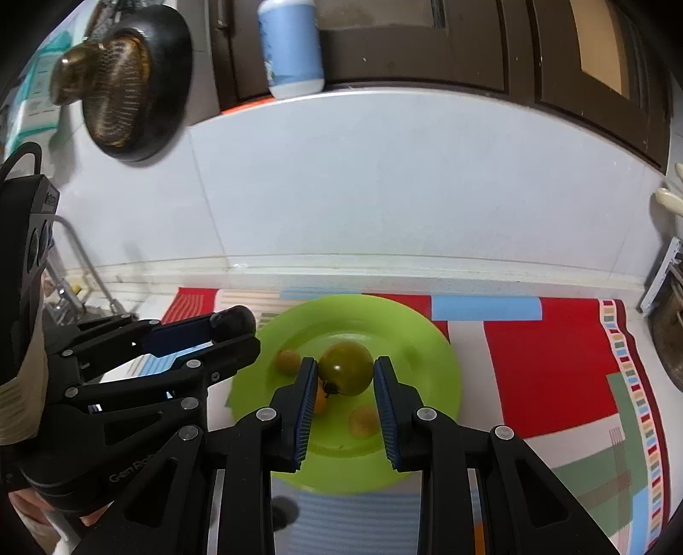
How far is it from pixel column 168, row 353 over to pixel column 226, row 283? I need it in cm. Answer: 23.6 centimeters
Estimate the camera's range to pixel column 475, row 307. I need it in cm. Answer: 29.4 centimeters
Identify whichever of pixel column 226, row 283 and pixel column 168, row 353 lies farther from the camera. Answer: pixel column 226, row 283
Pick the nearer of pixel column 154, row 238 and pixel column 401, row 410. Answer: pixel column 401, row 410
